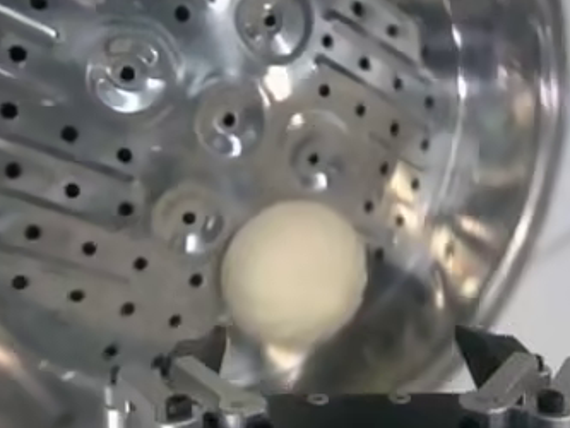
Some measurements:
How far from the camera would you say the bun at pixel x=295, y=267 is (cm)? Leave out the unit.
27.9
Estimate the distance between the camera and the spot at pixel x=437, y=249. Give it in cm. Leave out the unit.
32.3
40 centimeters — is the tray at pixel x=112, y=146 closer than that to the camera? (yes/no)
Yes
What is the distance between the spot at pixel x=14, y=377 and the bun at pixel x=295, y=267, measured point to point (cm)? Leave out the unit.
13.0
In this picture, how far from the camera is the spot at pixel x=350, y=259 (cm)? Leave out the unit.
29.0
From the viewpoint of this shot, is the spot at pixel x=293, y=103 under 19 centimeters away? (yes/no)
No
